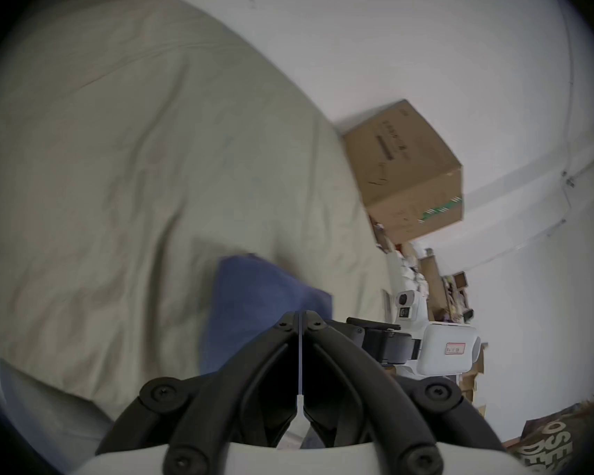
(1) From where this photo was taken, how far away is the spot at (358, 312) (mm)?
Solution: 412 millimeters
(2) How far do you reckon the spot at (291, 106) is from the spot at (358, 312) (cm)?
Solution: 59.8 centimeters
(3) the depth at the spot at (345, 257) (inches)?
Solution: 17.4 inches
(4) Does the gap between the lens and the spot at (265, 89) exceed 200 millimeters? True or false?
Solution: true
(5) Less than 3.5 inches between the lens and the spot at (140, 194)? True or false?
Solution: false
